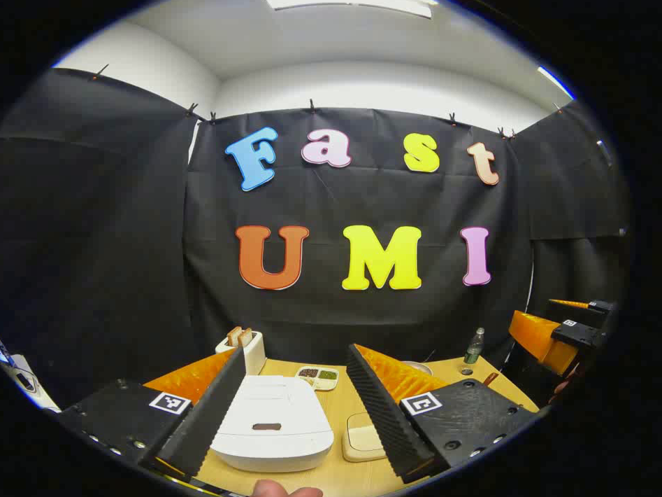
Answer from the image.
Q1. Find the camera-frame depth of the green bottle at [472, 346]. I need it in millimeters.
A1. 561

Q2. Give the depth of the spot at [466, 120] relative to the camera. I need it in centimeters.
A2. 89.3

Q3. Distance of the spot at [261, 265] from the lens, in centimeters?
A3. 88.6

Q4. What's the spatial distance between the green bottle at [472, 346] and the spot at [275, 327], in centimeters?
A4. 75.6

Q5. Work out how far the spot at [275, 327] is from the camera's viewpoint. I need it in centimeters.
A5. 83.5

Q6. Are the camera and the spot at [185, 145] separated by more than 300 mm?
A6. Yes.

